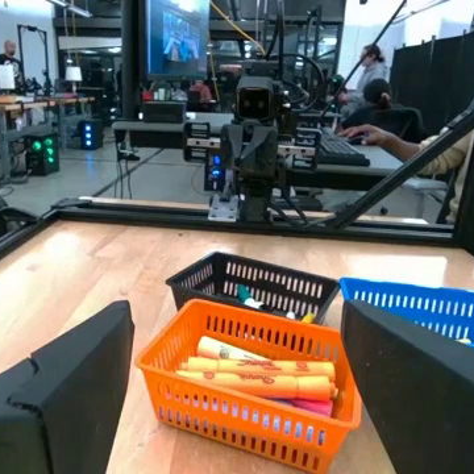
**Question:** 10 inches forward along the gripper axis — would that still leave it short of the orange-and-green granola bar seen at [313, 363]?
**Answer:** Not visible.

